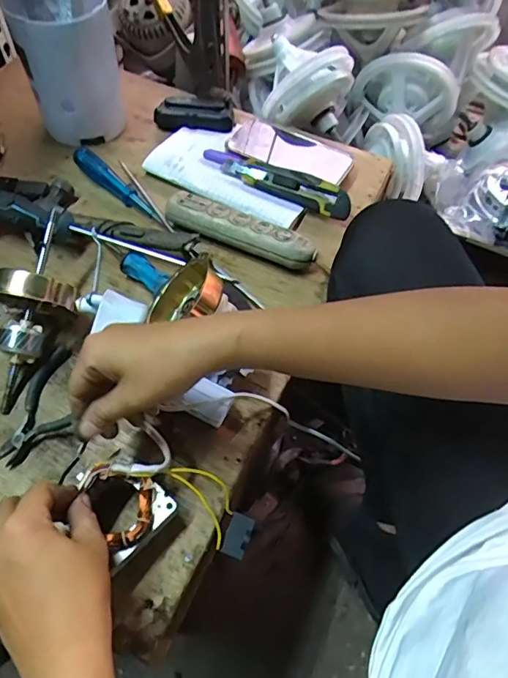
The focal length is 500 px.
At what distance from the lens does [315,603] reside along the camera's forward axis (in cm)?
69.5

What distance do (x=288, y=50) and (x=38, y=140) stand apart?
1.171ft

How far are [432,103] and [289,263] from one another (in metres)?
0.43

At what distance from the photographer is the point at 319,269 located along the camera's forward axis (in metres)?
0.57

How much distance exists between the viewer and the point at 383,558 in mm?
609

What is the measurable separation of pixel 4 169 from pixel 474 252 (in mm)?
643

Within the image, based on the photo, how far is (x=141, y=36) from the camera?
0.76 metres

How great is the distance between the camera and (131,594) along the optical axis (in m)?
0.39

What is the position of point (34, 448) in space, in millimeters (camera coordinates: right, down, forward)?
(-199, 99, 452)

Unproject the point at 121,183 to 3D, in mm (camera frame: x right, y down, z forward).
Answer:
(-162, -189, 609)

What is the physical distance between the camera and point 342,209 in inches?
23.59

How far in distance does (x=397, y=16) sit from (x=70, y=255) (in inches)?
20.43

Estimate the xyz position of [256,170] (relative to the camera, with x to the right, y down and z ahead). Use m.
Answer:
(0.003, -0.207, 0.618)

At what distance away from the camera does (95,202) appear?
0.61 m

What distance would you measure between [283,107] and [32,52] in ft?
1.09

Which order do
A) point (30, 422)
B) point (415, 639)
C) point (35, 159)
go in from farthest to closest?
point (35, 159) → point (30, 422) → point (415, 639)

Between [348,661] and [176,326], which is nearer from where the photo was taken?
[176,326]

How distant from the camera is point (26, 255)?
55.9cm

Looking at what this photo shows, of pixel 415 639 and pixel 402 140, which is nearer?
pixel 415 639

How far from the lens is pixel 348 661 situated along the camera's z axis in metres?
0.66

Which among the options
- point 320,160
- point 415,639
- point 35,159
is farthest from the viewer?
point 320,160

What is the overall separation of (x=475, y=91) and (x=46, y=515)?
2.889 feet
